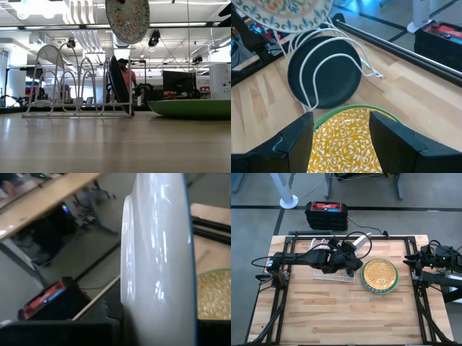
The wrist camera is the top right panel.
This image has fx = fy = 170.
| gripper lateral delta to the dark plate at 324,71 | 1.2 inches to the left |
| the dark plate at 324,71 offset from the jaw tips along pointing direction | 12.5 inches |
